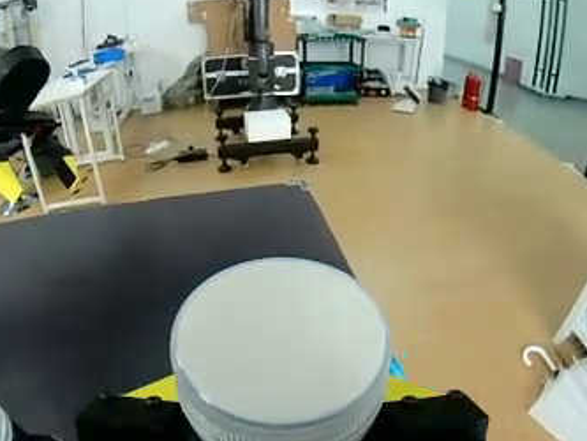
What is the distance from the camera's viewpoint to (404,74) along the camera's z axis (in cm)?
430.1

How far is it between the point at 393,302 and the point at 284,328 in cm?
151.8

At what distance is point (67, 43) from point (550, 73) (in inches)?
199.62

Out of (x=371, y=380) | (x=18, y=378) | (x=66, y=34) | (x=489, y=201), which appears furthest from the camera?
(x=66, y=34)

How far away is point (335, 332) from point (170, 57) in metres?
4.301

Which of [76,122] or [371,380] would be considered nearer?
[371,380]

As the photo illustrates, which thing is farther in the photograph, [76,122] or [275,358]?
[76,122]

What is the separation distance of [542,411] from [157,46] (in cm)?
438.9

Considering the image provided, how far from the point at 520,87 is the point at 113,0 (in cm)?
445.6

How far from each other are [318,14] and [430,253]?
3.361 meters

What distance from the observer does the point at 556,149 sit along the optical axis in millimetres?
2935

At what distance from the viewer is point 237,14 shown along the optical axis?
11.159 feet

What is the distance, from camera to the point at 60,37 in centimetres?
322.9

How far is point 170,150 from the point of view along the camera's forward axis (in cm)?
281.0

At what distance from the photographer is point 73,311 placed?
1.355 feet

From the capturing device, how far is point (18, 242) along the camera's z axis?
532 millimetres

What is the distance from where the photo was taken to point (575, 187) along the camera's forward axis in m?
2.373

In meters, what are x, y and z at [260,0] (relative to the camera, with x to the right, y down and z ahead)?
(-0.211, -1.370, 2.031)

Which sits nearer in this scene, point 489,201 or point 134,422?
point 134,422

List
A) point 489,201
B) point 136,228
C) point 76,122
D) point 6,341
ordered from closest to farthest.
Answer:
point 6,341 → point 136,228 → point 489,201 → point 76,122

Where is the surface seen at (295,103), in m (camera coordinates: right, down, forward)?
(0.016, -1.200, 3.692)

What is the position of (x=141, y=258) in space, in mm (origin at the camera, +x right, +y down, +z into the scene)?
(-220, 54, 508)

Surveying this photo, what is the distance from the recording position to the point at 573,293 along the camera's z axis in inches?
56.65
